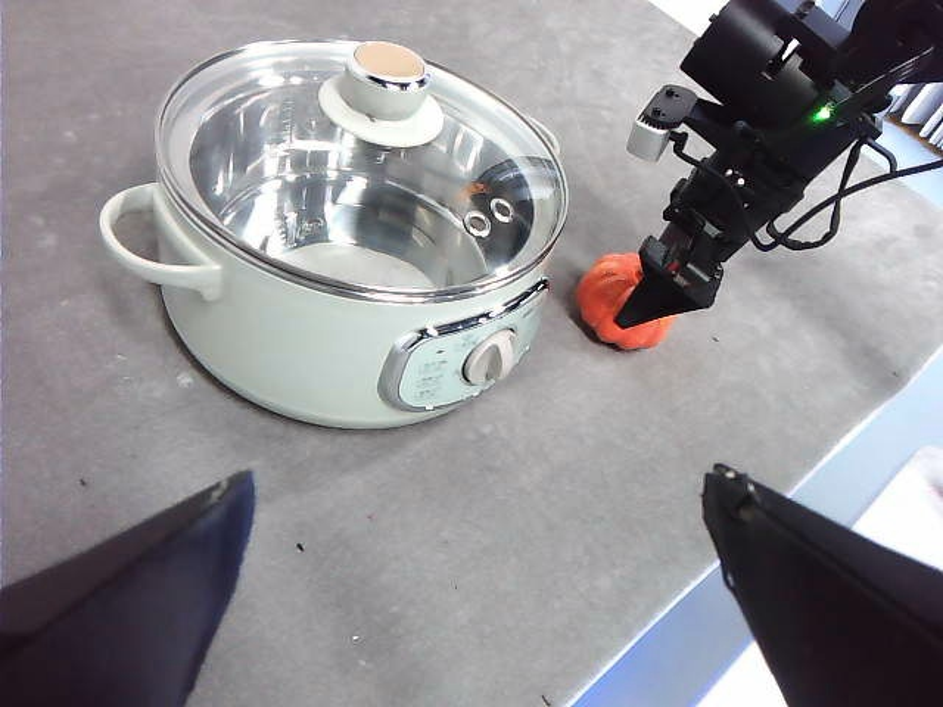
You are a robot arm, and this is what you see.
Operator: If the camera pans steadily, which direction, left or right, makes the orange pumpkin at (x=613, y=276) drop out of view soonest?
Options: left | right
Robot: left
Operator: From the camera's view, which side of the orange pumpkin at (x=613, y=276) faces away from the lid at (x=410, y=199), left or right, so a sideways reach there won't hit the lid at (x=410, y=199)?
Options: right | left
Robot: right
